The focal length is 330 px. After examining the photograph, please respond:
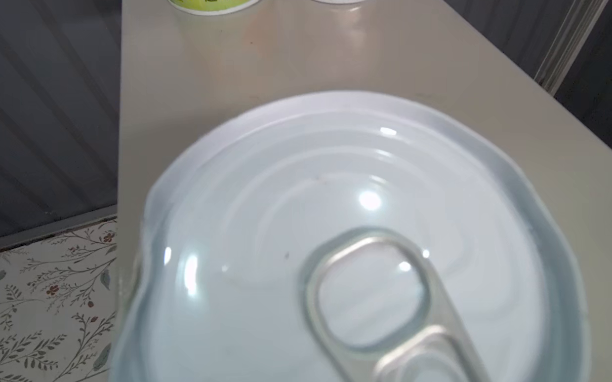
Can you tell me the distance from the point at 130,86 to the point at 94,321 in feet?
1.356

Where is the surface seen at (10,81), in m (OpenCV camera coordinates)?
(-0.351, -0.124, 0.431)

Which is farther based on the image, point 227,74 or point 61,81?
point 61,81

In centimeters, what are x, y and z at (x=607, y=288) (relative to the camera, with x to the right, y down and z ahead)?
(10.4, 3.1, 10.5)

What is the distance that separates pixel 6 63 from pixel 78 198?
0.234 meters

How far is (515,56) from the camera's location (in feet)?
2.078

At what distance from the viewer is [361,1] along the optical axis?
22.6cm

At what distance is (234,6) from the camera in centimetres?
22.5

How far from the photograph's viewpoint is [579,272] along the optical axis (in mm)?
109

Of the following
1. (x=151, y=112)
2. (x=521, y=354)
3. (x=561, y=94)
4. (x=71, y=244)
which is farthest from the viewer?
(x=561, y=94)

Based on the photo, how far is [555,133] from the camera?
0.478 feet

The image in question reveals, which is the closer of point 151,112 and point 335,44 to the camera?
point 151,112

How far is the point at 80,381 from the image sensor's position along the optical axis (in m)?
0.444

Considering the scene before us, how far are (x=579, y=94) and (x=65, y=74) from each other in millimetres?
894

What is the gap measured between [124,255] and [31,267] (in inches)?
21.23

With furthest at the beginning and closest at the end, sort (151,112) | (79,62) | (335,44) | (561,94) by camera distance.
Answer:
(561,94)
(79,62)
(335,44)
(151,112)

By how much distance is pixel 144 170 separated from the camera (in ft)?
0.505

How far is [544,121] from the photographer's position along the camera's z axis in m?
0.151

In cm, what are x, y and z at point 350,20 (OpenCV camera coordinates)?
(3.0, -10.4, 21.3)

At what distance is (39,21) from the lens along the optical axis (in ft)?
1.292

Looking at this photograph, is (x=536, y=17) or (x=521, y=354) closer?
(x=521, y=354)

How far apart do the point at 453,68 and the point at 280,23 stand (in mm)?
113

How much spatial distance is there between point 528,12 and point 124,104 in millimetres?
678
